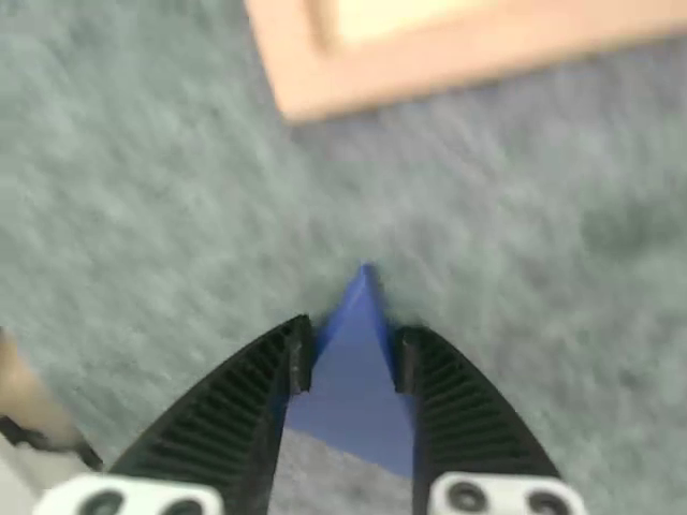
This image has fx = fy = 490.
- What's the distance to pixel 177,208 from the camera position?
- Approximately 107 millimeters.
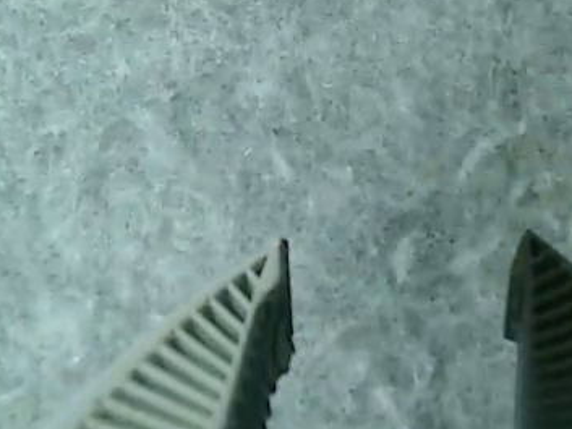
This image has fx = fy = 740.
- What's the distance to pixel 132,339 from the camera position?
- Approximately 178 millimeters.
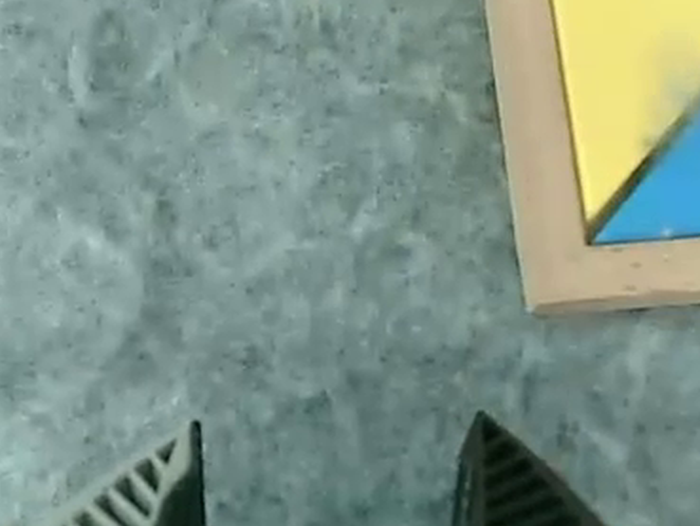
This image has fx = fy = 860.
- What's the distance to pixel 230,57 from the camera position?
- Approximately 168 millimeters.
